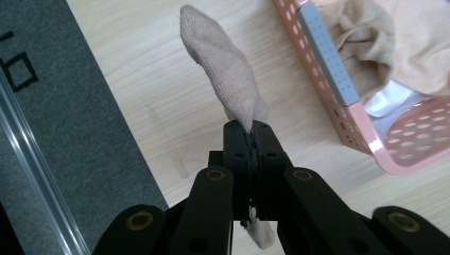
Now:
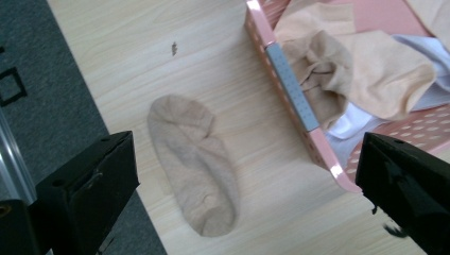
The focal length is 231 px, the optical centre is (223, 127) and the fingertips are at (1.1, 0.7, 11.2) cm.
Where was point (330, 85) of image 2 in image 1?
[370, 53]
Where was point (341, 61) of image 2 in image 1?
[382, 26]
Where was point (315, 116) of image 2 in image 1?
[355, 88]
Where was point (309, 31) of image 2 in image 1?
out of view
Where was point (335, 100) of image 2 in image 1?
[375, 71]
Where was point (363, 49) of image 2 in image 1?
[406, 14]
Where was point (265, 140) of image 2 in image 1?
[290, 119]
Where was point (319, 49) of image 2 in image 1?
[356, 14]
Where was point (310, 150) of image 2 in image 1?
[340, 129]
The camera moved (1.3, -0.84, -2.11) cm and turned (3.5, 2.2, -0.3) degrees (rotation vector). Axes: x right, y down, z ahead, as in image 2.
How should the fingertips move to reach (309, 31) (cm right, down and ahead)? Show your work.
Same point in image 1: out of view, so can't triangulate
Estimated depth ≈ 26.8 cm
Right of the camera = (x − centre x) × depth / focal length = (309 − 223) × 26.8 / 231 = 10.0 cm
Down from the camera = (y − centre y) × depth / focal length = (31 − 127) × 26.8 / 231 = -11.1 cm
From the fingertips = (right, down, depth) − fingertips = (10.0, -11.1, 26.8) − (1.1, 0.7, 11.2) = (8.9, -11.8, 15.6) cm
If I closed now, would that point be between the fingertips? no
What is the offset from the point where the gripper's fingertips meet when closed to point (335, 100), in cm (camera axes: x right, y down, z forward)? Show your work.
Same point in image 1: (375, 71)
Lens distortion: small
With the camera's turn undone = (375, 71) rotated by (-3.5, -2.2, 0.3) degrees = (361, 88)
Parallax in x = 361 − 335 = 26 px
Pixels from centre = 361 − 223 = 138 px
Depth = (focal length × move right − pixels from centre × move ahead) / parallax = (231 × 1.3 − 138 × (-2.11)) / 26 = (300.3 − (-291.18)) / 26 = 591.48 / 26 = 22.7 cm
Right of the camera = (x − centre x) × depth / focal length = (335 − 223) × 22.7 / 231 = 11.0 cm
Down from the camera = (y − centre y) × depth / focal length = (100 − 127) × 22.7 / 231 = -2.7 cm
From the fingertips = (right, down, depth) − fingertips = (11.0, -2.7, 22.7) − (1.1, 0.7, 11.2) = (9.9, -3.4, 11.5) cm
If I closed now, would that point be between the fingertips? no
